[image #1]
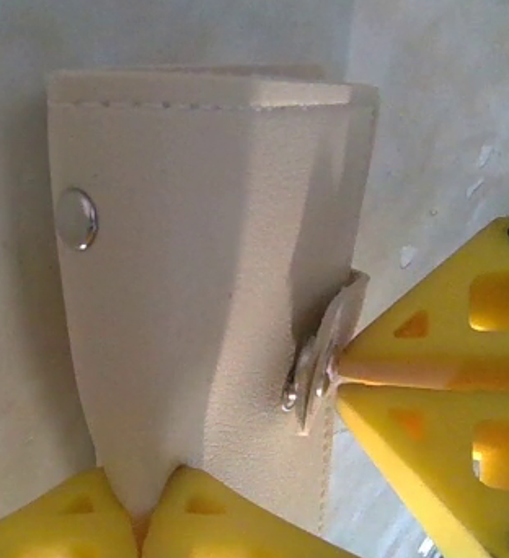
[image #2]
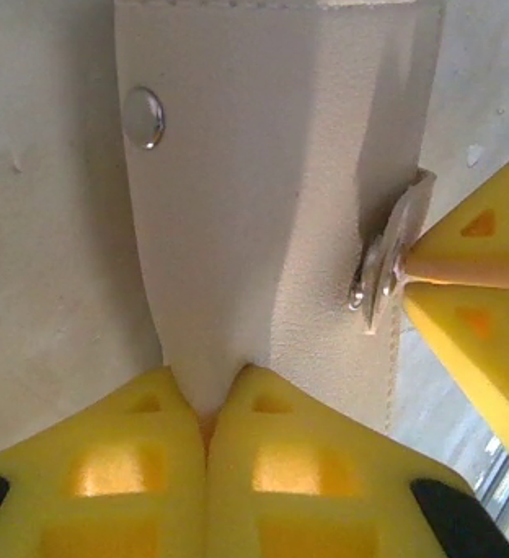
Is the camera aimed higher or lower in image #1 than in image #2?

higher

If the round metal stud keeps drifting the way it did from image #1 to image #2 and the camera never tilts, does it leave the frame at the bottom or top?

top

